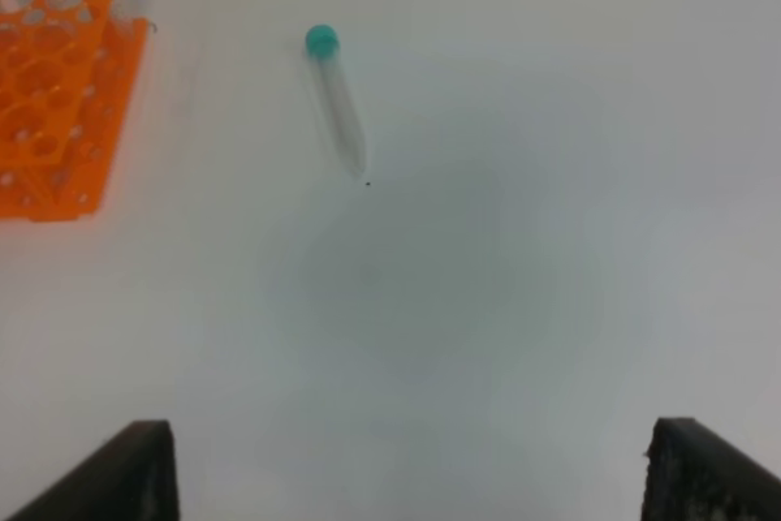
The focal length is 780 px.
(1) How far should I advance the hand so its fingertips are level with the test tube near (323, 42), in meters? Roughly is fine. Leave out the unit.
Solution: 0.44
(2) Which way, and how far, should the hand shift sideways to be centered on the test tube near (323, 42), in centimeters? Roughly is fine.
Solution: left: 4
